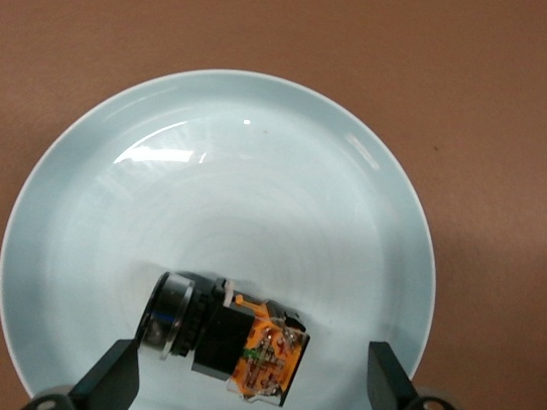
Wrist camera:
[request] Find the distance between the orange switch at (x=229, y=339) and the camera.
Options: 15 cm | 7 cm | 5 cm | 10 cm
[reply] 15 cm
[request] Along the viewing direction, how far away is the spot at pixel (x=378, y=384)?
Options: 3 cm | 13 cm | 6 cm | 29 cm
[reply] 13 cm
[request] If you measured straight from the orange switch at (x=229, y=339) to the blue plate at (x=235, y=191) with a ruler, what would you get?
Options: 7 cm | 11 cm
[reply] 7 cm
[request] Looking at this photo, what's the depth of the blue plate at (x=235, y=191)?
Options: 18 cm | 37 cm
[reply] 18 cm
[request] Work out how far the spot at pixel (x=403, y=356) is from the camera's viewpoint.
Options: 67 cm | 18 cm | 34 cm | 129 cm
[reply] 18 cm
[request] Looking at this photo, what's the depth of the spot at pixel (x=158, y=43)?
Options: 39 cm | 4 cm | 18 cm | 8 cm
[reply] 18 cm
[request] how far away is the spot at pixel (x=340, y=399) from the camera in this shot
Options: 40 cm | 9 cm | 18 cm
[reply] 18 cm
